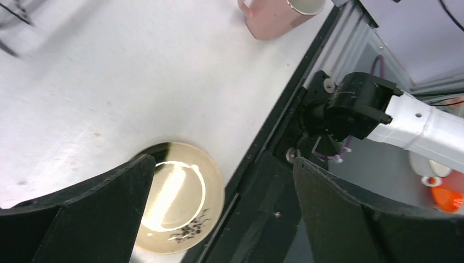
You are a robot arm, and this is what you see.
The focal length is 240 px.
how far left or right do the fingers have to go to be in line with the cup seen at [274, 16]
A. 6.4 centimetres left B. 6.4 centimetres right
B
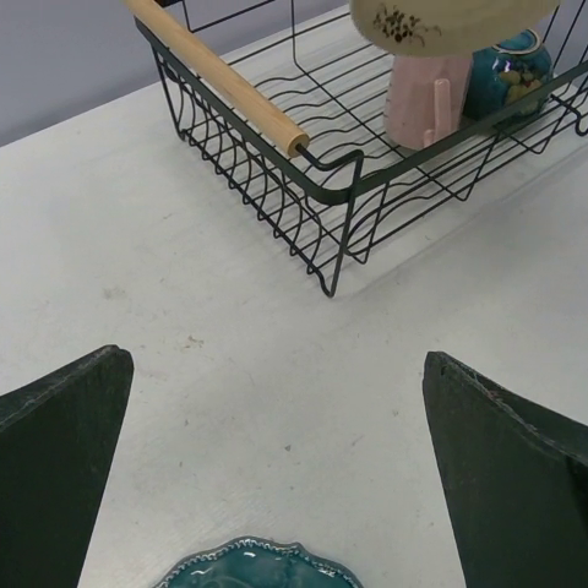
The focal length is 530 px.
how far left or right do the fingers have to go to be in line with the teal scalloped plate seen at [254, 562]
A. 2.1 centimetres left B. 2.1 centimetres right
A
